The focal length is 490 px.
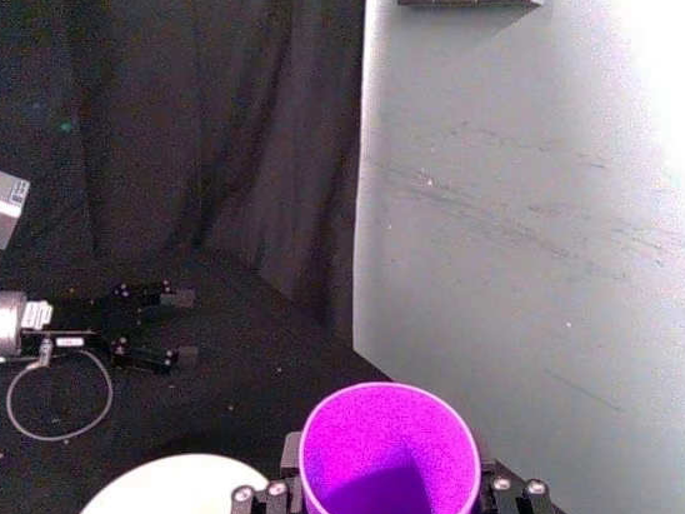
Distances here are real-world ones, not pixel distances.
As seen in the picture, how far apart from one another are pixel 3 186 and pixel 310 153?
69.4 cm

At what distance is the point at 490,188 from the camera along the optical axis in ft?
2.670

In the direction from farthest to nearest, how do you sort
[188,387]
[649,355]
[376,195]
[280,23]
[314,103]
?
[376,195], [314,103], [280,23], [649,355], [188,387]

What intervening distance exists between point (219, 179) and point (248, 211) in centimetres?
9.6

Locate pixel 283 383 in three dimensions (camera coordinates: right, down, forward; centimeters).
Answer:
(-7.2, 15.3, 59.5)

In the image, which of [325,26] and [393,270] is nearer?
[325,26]

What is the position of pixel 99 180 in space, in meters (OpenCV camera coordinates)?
(-0.410, -0.128, 0.835)

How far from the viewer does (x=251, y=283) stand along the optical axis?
85.0 centimetres

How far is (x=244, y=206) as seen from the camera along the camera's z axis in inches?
39.90

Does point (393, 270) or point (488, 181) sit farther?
point (393, 270)

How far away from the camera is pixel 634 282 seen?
65.3 centimetres

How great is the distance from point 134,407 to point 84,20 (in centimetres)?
57.8

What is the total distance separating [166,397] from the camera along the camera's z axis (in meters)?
0.549

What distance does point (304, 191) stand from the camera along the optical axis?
103.2 cm

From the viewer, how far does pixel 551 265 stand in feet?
2.444

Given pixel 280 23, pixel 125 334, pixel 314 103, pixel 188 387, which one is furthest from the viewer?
pixel 314 103

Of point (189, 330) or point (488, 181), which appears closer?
point (189, 330)

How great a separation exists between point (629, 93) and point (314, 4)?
0.566m

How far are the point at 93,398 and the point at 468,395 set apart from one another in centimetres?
65.3

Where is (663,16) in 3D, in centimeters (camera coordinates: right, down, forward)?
(38.8, -29.1, 59.1)

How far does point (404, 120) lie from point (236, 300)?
46.7cm

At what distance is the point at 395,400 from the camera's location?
0.515 ft

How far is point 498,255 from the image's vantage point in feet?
2.692
